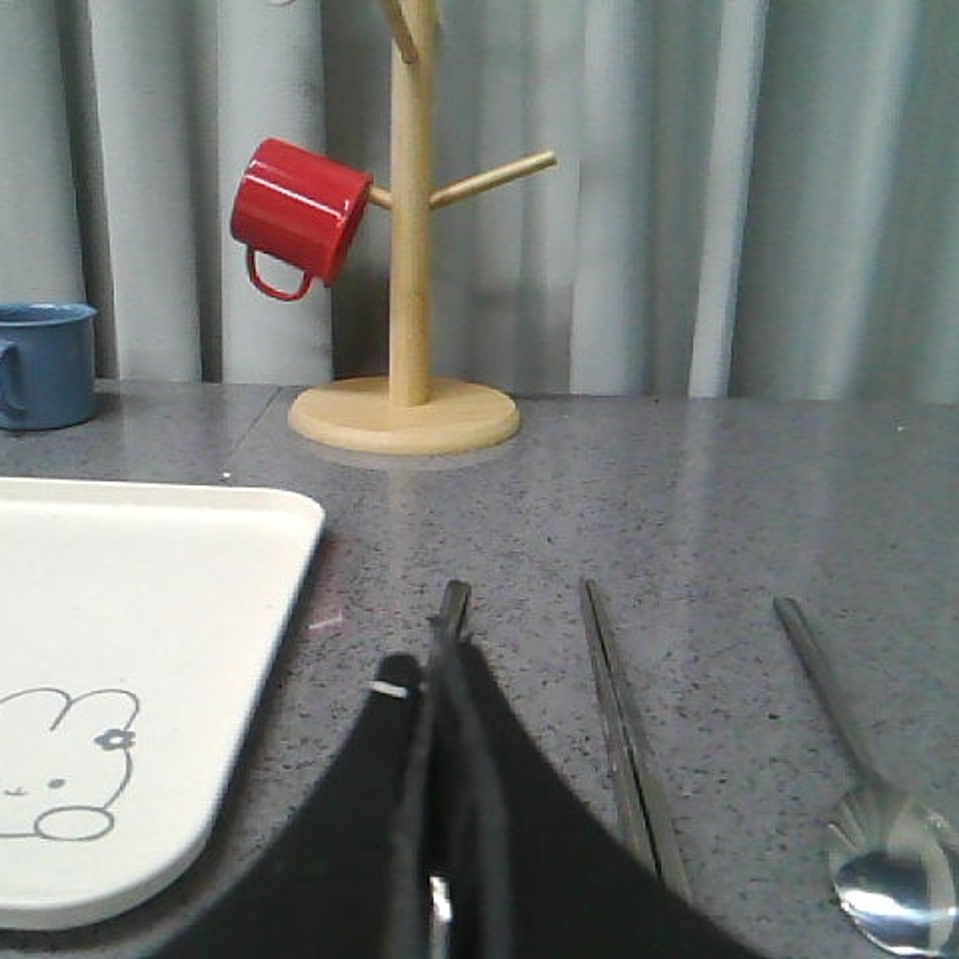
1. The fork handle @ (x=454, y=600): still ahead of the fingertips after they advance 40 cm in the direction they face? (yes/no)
no
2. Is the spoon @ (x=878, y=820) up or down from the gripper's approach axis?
down
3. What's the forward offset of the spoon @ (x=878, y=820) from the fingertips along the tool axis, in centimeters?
12.1 cm
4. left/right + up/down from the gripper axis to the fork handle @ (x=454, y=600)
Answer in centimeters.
right: 1.0 cm / down: 12.0 cm
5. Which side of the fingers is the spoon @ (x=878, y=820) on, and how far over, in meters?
right: 0.121 m
